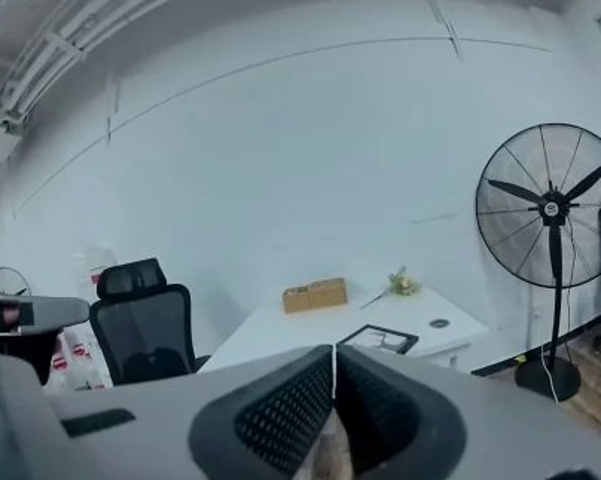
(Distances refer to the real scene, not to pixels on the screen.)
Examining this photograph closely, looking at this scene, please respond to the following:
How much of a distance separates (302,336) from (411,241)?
26.95 inches

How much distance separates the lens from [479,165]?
2.966ft

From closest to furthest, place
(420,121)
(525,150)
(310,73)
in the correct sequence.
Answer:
(525,150)
(420,121)
(310,73)

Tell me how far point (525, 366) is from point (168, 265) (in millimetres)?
2332

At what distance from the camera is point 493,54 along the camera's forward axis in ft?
2.601

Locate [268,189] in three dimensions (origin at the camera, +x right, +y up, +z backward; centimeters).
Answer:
(-16.8, 25.8, -114.6)

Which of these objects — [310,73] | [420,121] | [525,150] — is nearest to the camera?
[525,150]

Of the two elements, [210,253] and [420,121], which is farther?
[210,253]

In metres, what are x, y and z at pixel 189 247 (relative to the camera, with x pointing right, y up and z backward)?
(-0.644, -0.046, -1.274)

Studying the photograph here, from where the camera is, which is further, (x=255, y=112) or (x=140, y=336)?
(x=255, y=112)

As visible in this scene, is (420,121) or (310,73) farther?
(310,73)

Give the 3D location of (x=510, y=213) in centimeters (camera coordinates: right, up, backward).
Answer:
(100.3, 12.2, -79.0)

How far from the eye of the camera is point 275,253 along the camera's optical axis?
3.830 feet

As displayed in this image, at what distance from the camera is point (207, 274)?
1264 millimetres

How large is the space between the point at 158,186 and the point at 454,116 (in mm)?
1754

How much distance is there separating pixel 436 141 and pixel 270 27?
1.215m

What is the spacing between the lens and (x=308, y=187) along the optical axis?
43.42 inches

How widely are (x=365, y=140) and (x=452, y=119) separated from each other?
50.1 cm

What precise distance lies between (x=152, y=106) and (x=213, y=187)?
799mm

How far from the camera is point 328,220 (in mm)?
1098

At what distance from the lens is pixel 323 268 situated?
1.124 meters

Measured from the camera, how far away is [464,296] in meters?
0.983

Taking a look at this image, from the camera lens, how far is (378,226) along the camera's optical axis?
3.443 ft
